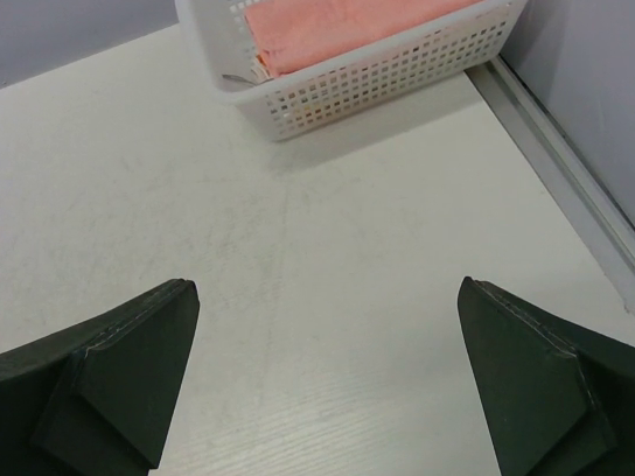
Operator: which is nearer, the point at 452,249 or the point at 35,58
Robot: The point at 452,249.
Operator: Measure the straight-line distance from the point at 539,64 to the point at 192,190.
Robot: 39.7 centimetres.
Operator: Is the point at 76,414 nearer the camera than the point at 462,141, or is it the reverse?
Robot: The point at 76,414.
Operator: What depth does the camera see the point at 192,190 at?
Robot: 49.2 centimetres.
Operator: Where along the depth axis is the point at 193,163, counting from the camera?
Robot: 51.0 centimetres.
